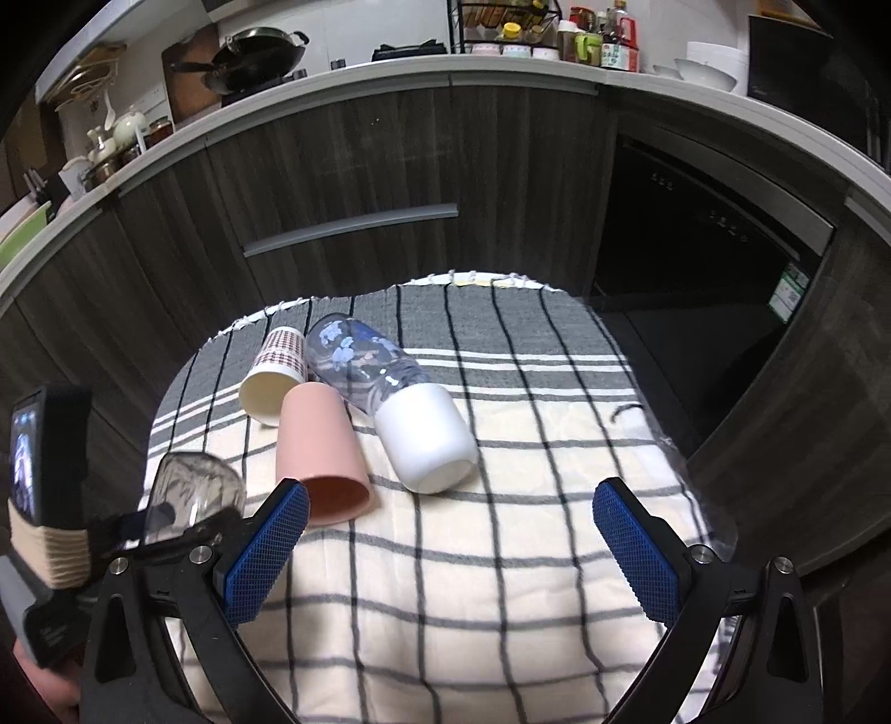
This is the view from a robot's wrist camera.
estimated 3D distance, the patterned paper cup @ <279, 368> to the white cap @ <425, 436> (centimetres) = 15.4
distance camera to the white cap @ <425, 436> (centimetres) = 24.0
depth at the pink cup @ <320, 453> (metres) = 0.225
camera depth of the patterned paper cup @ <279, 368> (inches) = 11.2
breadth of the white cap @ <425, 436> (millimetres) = 62
